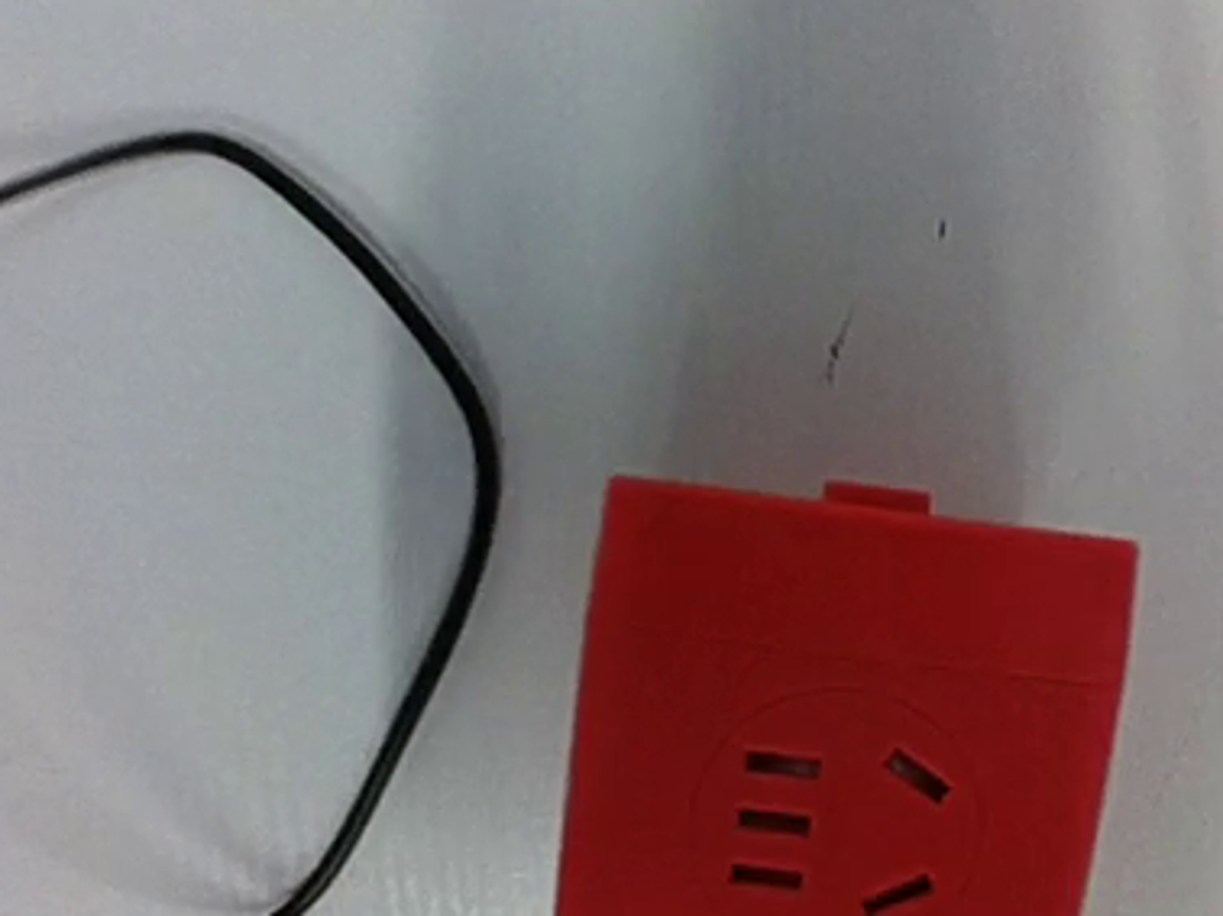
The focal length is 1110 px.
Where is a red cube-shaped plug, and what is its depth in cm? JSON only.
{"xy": [846, 697], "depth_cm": 11.3}
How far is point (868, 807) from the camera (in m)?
0.113
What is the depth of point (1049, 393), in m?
0.174
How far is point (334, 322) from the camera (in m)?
0.176
